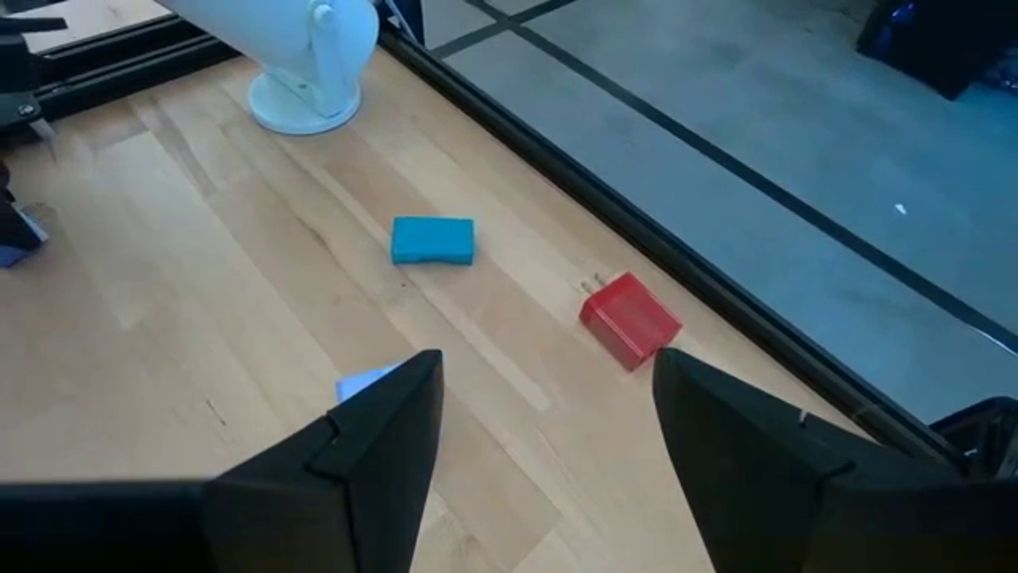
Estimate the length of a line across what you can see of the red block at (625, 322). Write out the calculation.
Actual size ~ 5.0 cm
Edges: (603, 344), (654, 296)
Size in pixels = sqrt((654 - 603)**2 + (344 - 296)**2) = 70 px
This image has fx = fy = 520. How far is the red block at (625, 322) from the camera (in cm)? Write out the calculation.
Depth = focal length * actual size / size in pixels = 520 * 5.0 / 70 = 37.1 cm
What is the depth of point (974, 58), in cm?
201.1
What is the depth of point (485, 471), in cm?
31.7
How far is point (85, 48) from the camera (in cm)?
48.5
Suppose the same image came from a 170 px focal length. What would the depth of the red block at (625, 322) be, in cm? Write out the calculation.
Depth = focal length * actual size / size in pixels = 170 * 5.0 / 70 = 12.1 cm
